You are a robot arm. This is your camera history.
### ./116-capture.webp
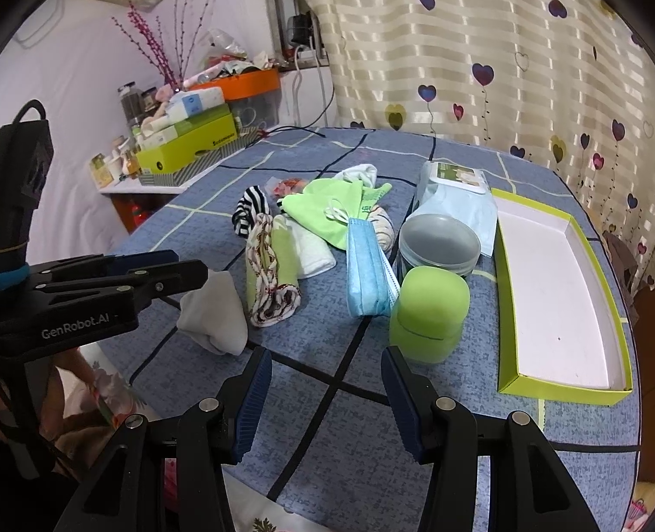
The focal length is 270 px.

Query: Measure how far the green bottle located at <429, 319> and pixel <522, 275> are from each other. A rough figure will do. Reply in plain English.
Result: The actual distance between the green bottle located at <429, 319> and pixel <522, 275> is close to 0.18 m.
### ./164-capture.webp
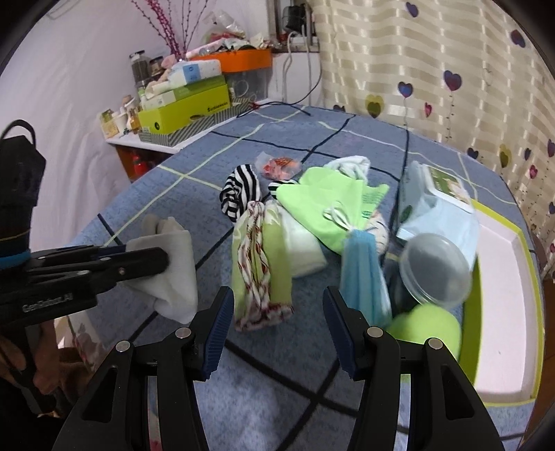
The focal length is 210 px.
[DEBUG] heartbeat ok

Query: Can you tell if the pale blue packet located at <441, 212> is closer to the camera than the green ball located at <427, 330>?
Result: no
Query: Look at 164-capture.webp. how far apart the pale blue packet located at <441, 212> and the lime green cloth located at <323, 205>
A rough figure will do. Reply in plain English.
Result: The pale blue packet located at <441, 212> and the lime green cloth located at <323, 205> sit about 0.12 m from each other.
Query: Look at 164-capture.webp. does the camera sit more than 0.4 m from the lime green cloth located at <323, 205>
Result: no
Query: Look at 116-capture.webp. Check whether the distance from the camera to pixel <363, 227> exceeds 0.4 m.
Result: no
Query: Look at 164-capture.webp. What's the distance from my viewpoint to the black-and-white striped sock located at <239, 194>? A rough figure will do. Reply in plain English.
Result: As far as I can tell, the black-and-white striped sock located at <239, 194> is 0.23 m from the camera.
